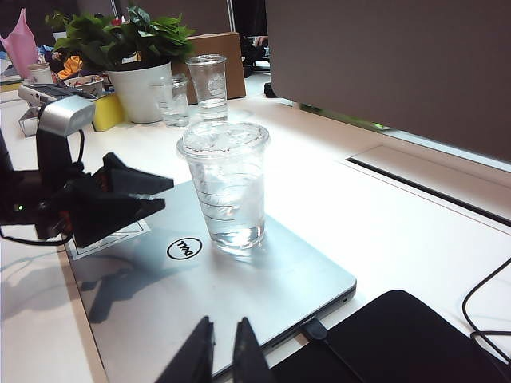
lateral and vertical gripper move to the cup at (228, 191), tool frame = left: 2.8 cm / down: 11.0 cm
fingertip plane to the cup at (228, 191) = 24.7 cm
